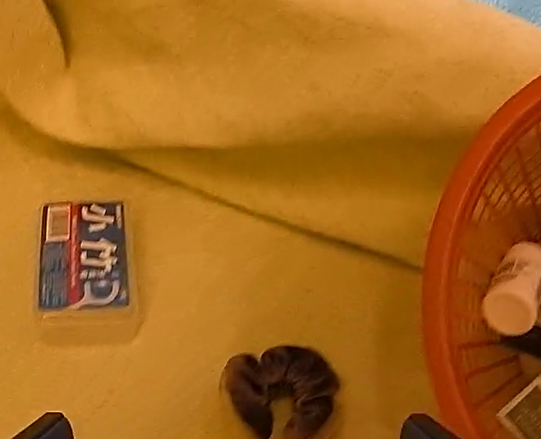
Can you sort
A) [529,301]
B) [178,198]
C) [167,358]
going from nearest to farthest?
[529,301]
[167,358]
[178,198]

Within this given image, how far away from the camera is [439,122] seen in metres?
0.298

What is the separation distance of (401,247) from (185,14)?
0.632 ft

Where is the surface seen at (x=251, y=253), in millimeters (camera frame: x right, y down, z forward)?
(-12, 21, 378)

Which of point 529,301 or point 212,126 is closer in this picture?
point 529,301

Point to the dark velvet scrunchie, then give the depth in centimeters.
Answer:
(284, 400), 30.8 centimeters

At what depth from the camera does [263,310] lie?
1.158ft

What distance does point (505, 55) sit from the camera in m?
0.280

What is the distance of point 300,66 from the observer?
30.3 centimetres

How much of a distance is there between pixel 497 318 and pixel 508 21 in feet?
0.500

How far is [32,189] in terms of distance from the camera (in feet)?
1.237

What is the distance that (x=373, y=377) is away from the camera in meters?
0.336

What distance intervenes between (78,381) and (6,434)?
0.048 metres

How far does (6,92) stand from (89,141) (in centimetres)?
6.2

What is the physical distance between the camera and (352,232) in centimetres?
38.1

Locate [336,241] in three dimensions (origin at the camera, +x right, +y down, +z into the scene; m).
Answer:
(0.043, 0.014, 0.395)

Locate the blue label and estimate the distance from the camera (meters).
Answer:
[86, 272], 0.307 meters

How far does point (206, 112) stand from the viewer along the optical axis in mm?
333
